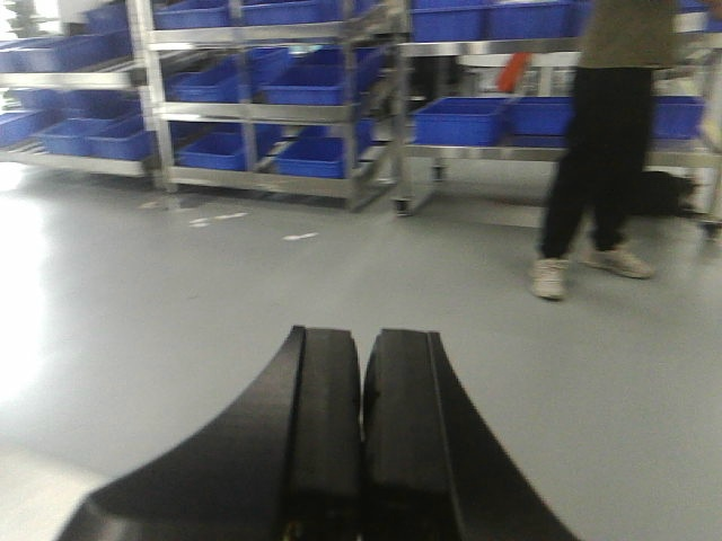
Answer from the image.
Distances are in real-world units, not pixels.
Operator: Estimate the distance that separates the point at (604, 179) and the point at (261, 402).
Robot: Around 7.0 feet
Operator: what depth is the point at (129, 327) at
Robot: Around 6.5 feet
Operator: the depth at the point at (261, 402)?
Robot: Around 0.3 feet
Operator: How do the point at (614, 302) and the point at (137, 397) compare, which is closer to the camera?
Robot: The point at (137, 397)
